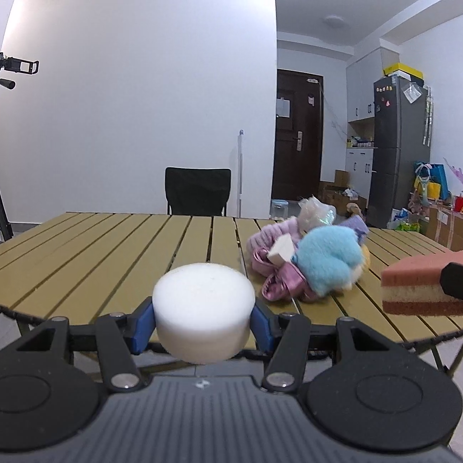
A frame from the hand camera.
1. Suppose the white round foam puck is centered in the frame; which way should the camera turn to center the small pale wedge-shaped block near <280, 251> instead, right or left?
right
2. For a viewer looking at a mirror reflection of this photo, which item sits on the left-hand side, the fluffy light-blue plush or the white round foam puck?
the fluffy light-blue plush
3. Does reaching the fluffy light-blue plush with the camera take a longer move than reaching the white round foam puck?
yes
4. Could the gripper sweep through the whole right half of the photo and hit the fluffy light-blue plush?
yes
